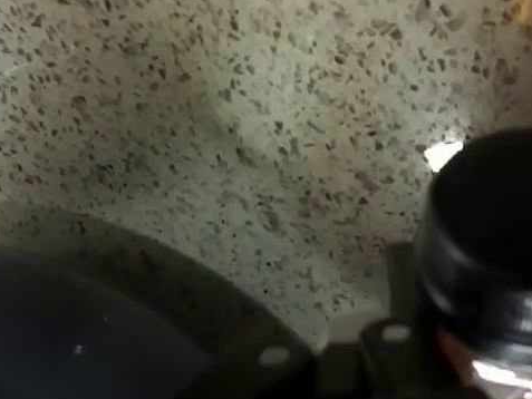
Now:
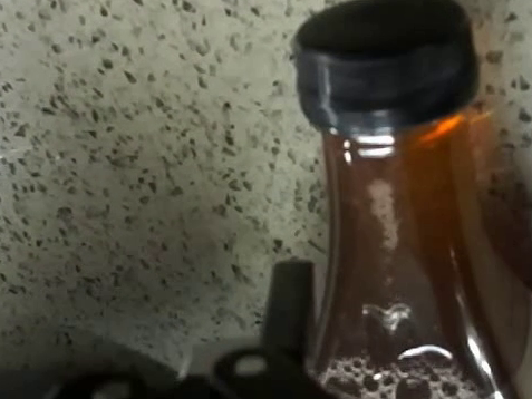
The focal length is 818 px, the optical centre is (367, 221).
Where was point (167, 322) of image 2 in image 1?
[176, 207]
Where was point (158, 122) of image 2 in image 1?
[168, 8]
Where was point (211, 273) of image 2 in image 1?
[216, 157]
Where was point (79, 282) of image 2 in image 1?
[92, 170]
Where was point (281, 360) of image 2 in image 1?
on the gripper
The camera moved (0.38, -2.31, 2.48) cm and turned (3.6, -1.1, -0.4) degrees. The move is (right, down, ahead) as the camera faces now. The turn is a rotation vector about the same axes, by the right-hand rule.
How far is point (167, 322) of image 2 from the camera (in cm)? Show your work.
Same point in image 1: (176, 207)
Lens distortion: small
Corrected for the turn = (176, 207) rotated by (-3.6, 1.1, 0.4) degrees = (192, 257)
Disparity in y = 257 - 322 = -65 px
Pixels from centre = 257 - 221 = 36 px
Depth = (focal length × move down - pixels from centre × move ahead) / disparity = (818 × (-2.31) - 36 × 2.48) / (-65) = (-1889.58 - 89.28) / (-65) = -1978.86 / (-65) = 30.4 cm
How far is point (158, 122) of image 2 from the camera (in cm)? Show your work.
Same point in image 1: (168, 8)
Lens distortion: small
Corrected for the turn = (168, 8) rotated by (-3.6, 1.1, 0.4) degrees = (189, 62)
Disparity in y = 62 - 122 = -60 px
Pixels from centre = 62 - 221 = -159 px
Depth = (focal length × move down - pixels from centre × move ahead) / disparity = (818 × (-2.31) - (-159) × 2.48) / (-60) = (-1889.58 - (-394.32)) / (-60) = -1495.26 / (-60) = 24.9 cm
